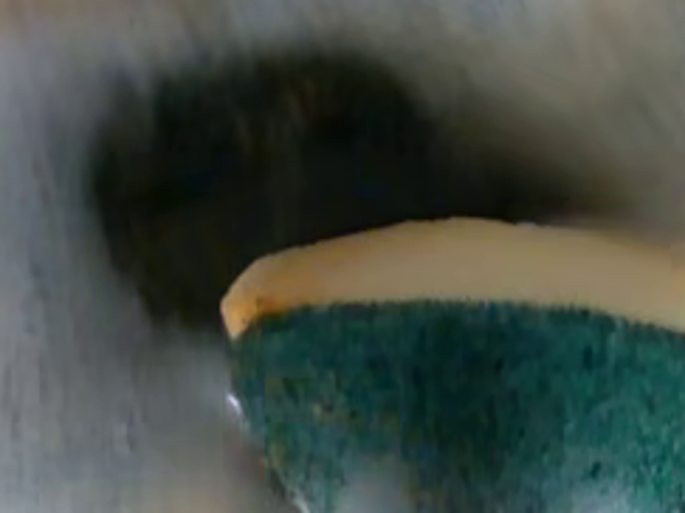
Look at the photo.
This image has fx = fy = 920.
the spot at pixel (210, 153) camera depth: 10.0 centimetres
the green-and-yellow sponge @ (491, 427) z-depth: 7.0 centimetres
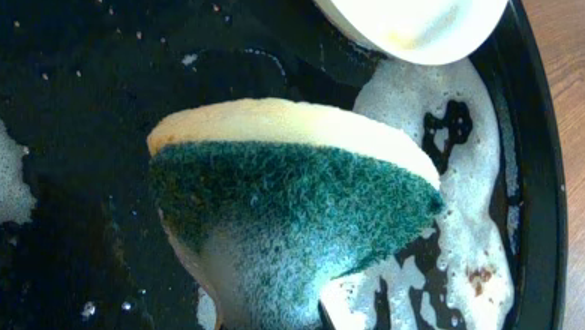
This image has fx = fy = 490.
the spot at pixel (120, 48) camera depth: 15.8 centimetres
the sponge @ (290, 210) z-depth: 8.0 centimetres
